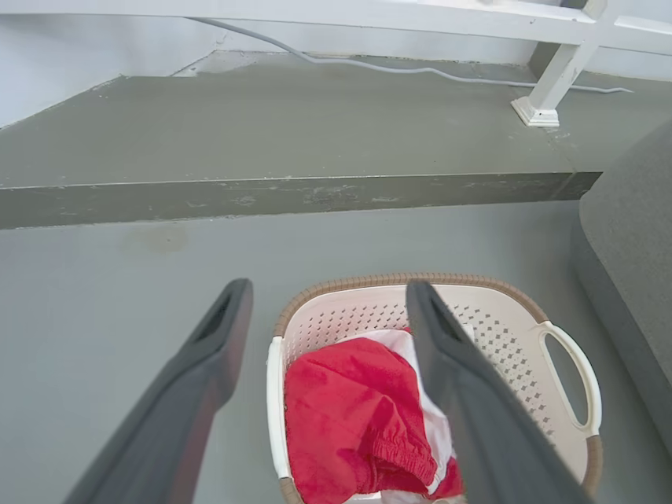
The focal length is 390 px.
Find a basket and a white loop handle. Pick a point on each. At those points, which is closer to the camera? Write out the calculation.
Basket: pixel (343, 307), depth ≈ 42.6 cm
White loop handle: pixel (594, 402), depth ≈ 34.3 cm
Depths: 34.3 < 42.6
Closer: white loop handle
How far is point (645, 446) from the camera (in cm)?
47.2
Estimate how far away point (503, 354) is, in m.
0.453
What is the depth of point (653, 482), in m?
0.450
